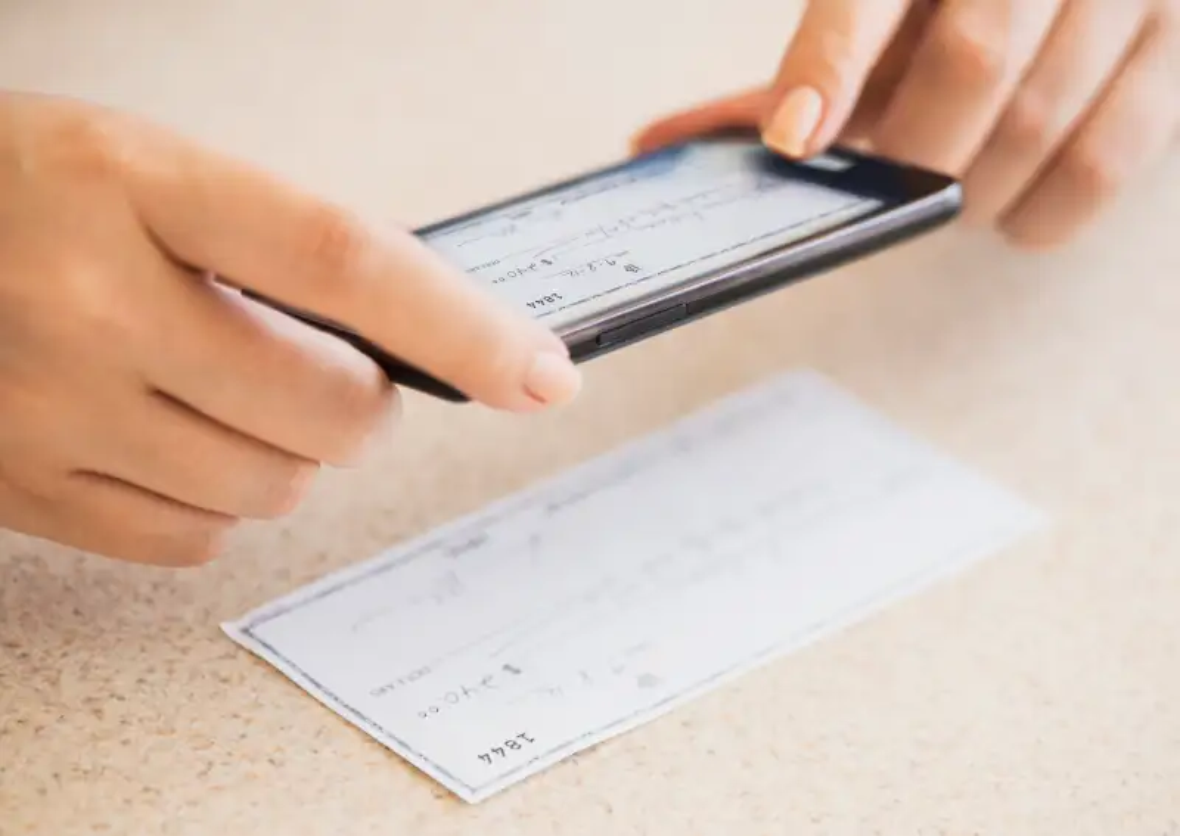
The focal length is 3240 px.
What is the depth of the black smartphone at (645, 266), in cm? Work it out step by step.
Edge pixels: (243, 292), (958, 186)
Physical span parallel to the image plane ≈ 14.9 cm
Span in the image = √((958 - 243)² + (292 - 186)²) = 723 px
Distance = focal length · physical span / span in the image = 3240 · 14.9 / 723 = 66.8 cm
